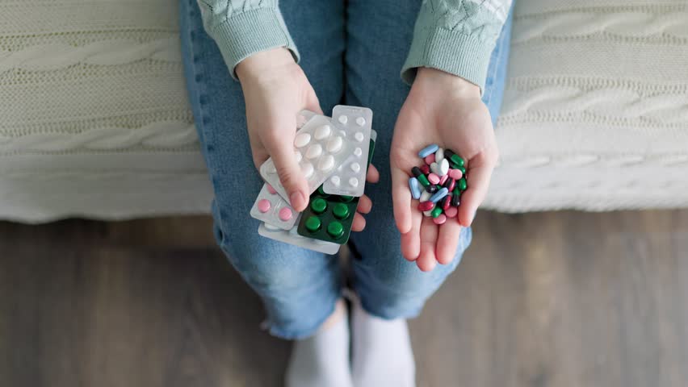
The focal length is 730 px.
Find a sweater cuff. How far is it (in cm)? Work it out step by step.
Location: (251, 35)
Endpoints: (216, 42), (286, 29)
Size in the image = √((286 − 216)² + (42 − 29)²) = 71 px
True size ≈ 6.2 cm
Depth = focal length × true size ÷ size in the image = 730 × 6.2 ÷ 71 = 63.7 cm
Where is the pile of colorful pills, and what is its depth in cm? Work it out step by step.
Location: (438, 183)
Endpoints: (438, 145), (438, 223)
Size in the image = 223 − 145 = 78 px
True size ≈ 6.8 cm
Depth = focal length × true size ÷ size in the image = 730 × 6.8 ÷ 78 = 63.6 cm
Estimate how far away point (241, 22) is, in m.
0.638
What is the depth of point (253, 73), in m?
0.637
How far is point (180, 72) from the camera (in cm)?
71.1
